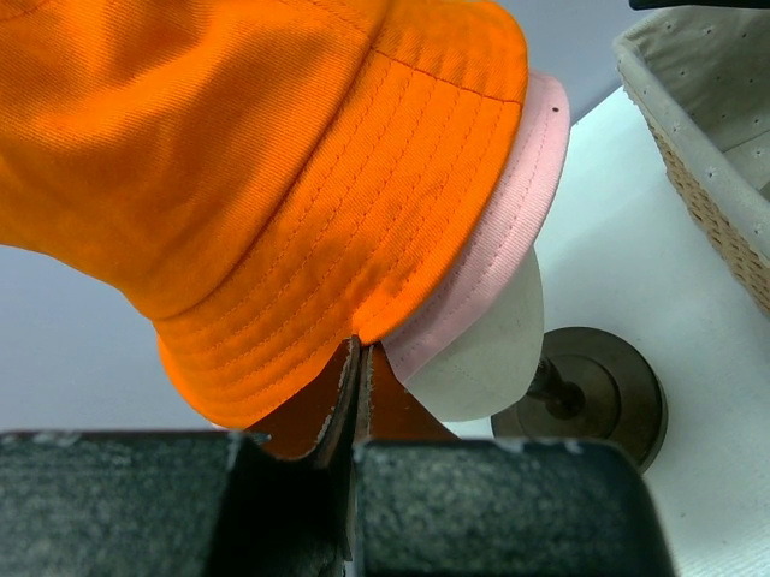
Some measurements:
If you had to move the pink brim at (507, 231) by hand to line it up with the gripper, which sideways direction in the image would you move it?
Answer: left
The pink brim at (507, 231) is where the orange hat at (273, 168) has to end up. Which way does it move, left or right?
Answer: right
Would the gripper's fingertips stop short of the orange hat at (273, 168) on a forward move of 50 mm? Reply YES or NO.
Answer: NO
